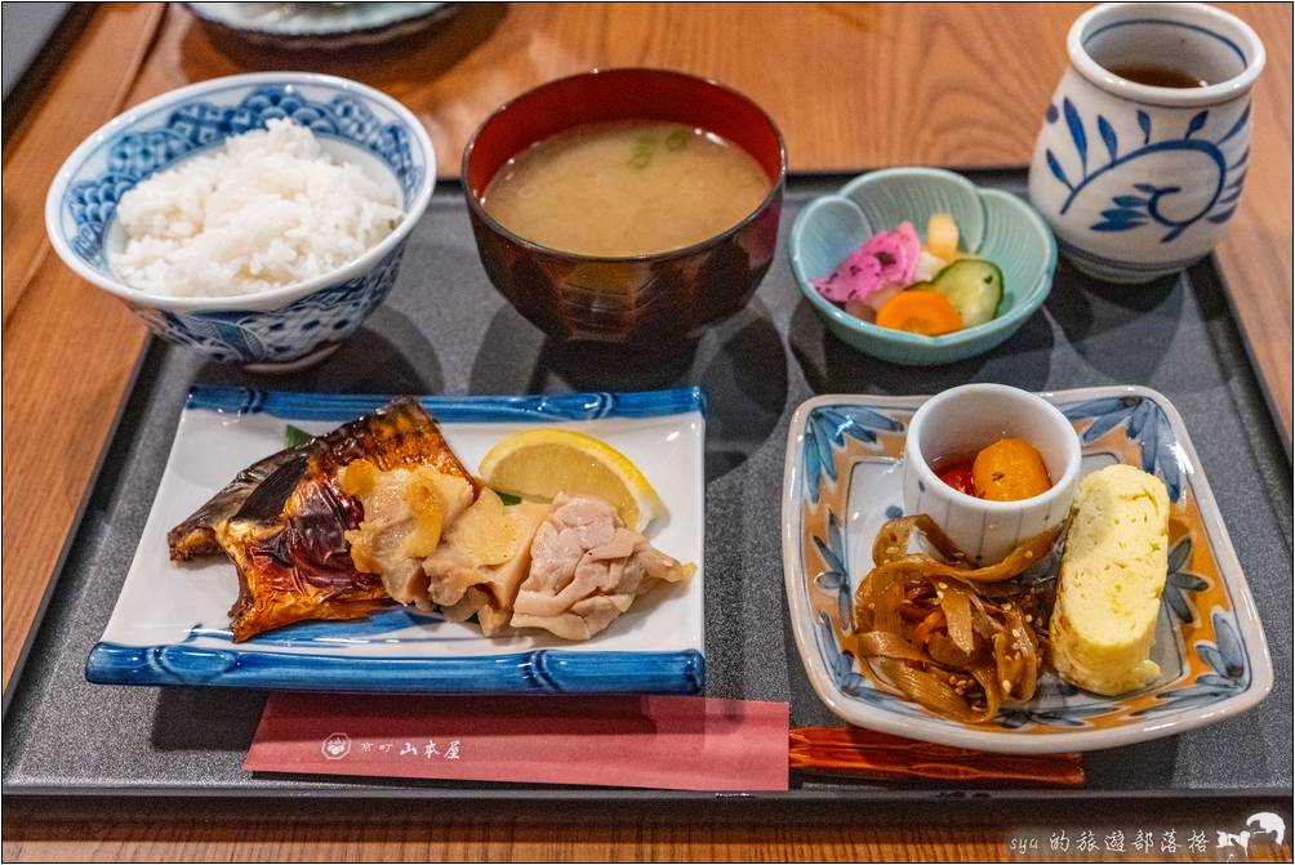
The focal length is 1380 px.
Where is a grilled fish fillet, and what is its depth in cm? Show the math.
Location: (310, 520)
Opposite edges: (230, 610), (428, 415)
Span in pixels = sqrt((428 - 230)^2 + (610 - 415)^2) = 278 px
Physical span ≈ 9.2 cm
Distance from the camera = focal length * physical span / span in pixels = 1380 * 9.2 / 278 = 45.7 cm
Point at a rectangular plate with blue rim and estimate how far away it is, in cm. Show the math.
Location: (396, 636)
Opposite edges: (121, 589), (697, 543)
Span in pixels = sqrt((697 - 121)^2 + (589 - 543)^2) = 578 px
Physical span ≈ 18.6 cm
Distance from the camera = focal length * physical span / span in pixels = 1380 * 18.6 / 578 = 44.4 cm
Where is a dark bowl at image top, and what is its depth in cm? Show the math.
Location: (636, 279)
Opposite edges: (467, 201), (775, 227)
Span in pixels = sqrt((775 - 467)^2 + (227 - 201)^2) = 309 px
Physical span ≈ 11.0 cm
Distance from the camera = focal length * physical span / span in pixels = 1380 * 11.0 / 309 = 49.1 cm
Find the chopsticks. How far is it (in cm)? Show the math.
Location: (920, 761)
Opposite edges: (790, 748), (1082, 774)
Span in pixels = sqrt((1082 - 790)^2 + (774 - 748)^2) = 293 px
Physical span ≈ 9.0 cm
Distance from the camera = focal length * physical span / span in pixels = 1380 * 9.0 / 293 = 42.4 cm
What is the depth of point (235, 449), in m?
0.50
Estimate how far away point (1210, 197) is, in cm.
51.7
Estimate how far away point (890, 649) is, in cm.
42.3
